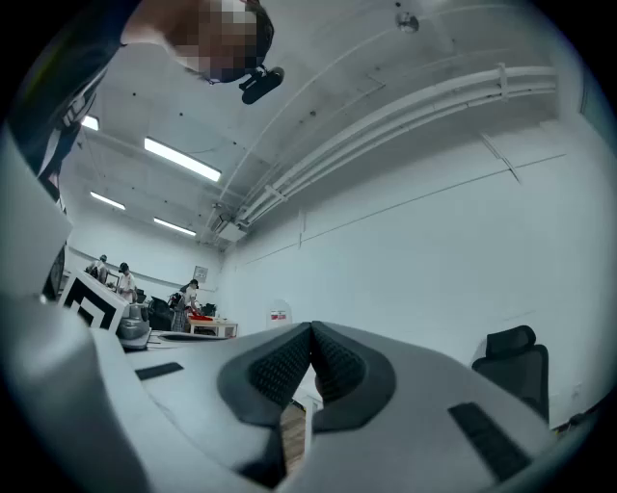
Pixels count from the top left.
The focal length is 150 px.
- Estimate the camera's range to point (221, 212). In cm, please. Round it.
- Roughly 315 centimeters.
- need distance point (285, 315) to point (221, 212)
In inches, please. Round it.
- About 114 inches apart.
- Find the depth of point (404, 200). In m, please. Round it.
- That's 1.22 meters.
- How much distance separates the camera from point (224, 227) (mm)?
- Depth: 3168 millimeters.
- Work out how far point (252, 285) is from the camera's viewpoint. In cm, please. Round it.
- It's 277 centimeters away.
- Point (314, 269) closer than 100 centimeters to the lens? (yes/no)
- no
